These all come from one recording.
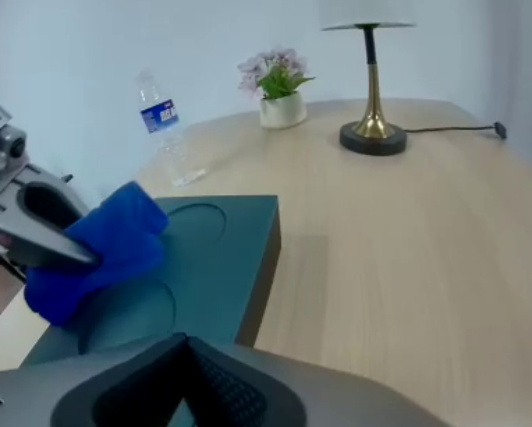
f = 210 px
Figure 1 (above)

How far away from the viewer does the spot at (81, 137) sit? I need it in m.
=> Around 0.929 m.
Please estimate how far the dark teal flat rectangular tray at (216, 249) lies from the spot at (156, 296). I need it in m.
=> Around 0.058 m.
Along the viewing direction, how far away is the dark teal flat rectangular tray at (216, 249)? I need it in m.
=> Around 0.157 m.
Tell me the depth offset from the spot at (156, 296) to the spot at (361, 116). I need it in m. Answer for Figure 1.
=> Around 0.440 m.
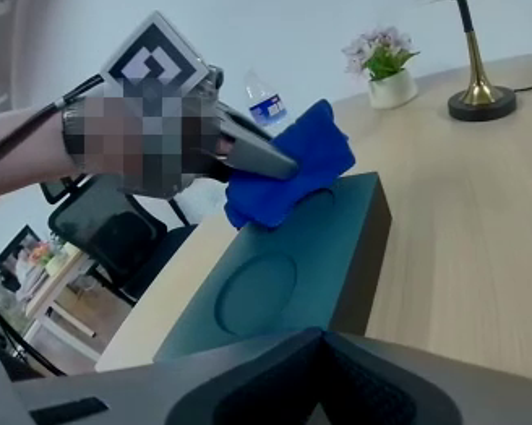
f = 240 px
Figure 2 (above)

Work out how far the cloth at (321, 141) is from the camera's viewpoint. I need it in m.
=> Around 0.238 m.
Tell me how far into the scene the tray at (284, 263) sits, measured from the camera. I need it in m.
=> Around 0.207 m.
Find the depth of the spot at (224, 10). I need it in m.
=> Around 0.836 m.
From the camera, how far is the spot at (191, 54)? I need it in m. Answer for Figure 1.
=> Around 0.677 m.
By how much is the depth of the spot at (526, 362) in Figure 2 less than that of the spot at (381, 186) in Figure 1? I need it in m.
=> 0.227 m.
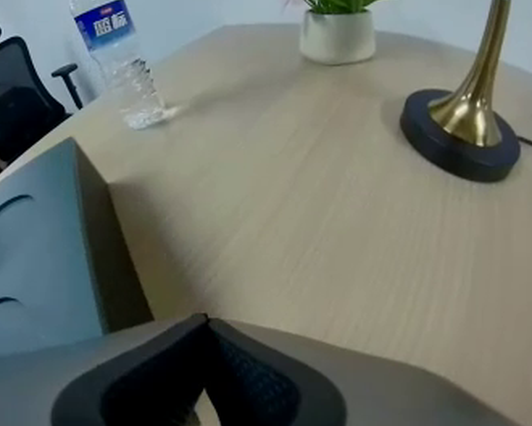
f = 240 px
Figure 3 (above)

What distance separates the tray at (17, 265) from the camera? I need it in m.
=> Around 0.100 m.
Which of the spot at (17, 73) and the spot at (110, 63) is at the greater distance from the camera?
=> The spot at (17, 73).
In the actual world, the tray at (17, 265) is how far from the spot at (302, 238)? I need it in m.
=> Around 0.194 m.
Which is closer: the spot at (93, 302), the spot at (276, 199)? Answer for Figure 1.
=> The spot at (93, 302).
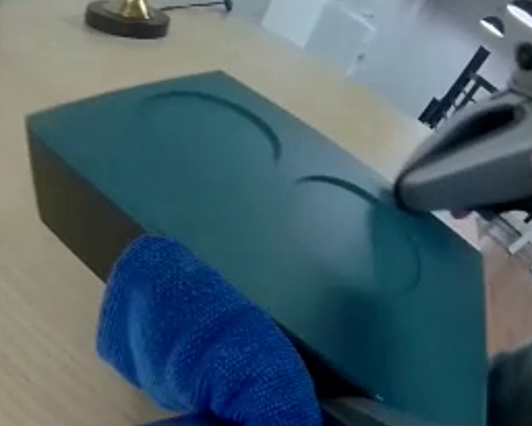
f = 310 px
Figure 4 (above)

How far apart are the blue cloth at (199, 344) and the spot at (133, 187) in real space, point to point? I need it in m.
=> Around 0.066 m.
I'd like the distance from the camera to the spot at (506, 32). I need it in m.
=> Around 3.759 m.
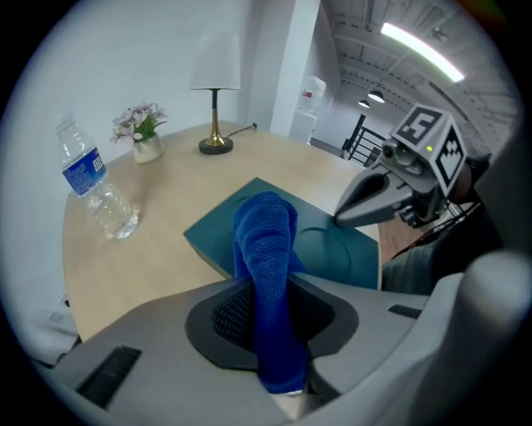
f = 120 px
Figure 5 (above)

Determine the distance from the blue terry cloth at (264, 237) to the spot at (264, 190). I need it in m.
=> Around 0.112 m.
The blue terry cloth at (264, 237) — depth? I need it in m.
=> Around 0.102 m.
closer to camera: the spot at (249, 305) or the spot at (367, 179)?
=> The spot at (249, 305).
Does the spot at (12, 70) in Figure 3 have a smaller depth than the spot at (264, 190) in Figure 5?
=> No.
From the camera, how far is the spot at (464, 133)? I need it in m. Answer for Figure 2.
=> Around 0.301 m.
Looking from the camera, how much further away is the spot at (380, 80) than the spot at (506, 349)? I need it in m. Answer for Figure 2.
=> Around 0.401 m.
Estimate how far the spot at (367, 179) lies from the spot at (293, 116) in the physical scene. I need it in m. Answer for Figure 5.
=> Around 1.584 m.
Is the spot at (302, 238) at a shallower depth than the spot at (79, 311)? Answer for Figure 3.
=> No.
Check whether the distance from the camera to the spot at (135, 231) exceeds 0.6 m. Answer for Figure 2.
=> Yes.
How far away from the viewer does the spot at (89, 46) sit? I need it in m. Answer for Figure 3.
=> Around 0.190 m.
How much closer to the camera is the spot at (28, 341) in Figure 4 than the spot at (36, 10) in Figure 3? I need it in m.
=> 0.746 m.
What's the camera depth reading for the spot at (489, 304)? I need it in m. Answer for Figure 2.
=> Around 0.131 m.
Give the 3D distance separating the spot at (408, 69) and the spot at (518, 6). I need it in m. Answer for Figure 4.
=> Around 1.765 m.
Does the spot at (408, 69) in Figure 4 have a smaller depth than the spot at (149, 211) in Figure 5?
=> No.
